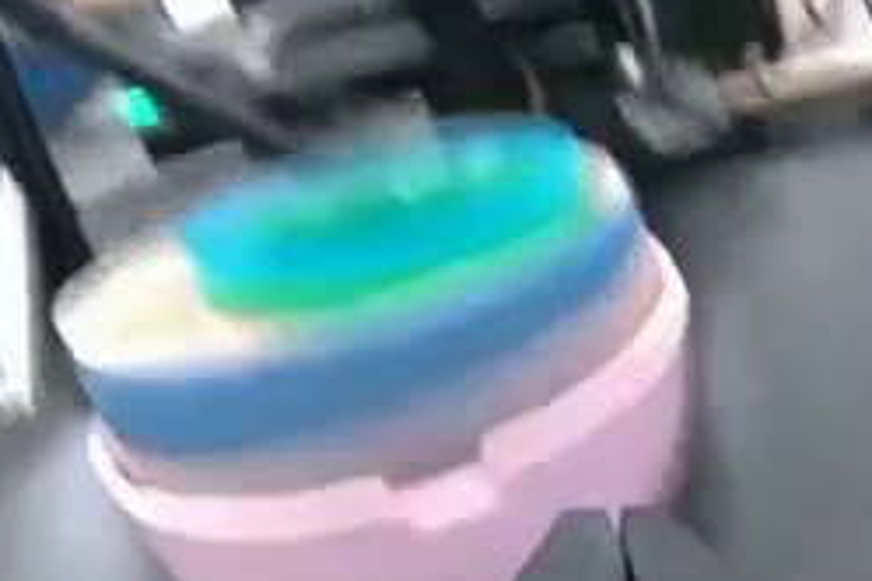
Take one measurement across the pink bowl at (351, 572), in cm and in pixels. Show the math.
True size ≈ 14.8 cm
Opposite edges: (176, 579), (685, 410)
Size in the image = √((685 − 176)² + (579 − 410)²) = 536 px
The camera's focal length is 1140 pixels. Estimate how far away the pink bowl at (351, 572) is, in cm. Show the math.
Depth = focal length × true size / size in the image = 1140 × 14.8 / 536 = 31.5 cm
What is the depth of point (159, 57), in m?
0.87
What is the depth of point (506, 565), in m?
0.30
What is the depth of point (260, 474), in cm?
28.0
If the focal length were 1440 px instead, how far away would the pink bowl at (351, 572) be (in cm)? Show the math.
Depth = focal length × true size / size in the image = 1440 × 14.8 / 536 = 39.8 cm
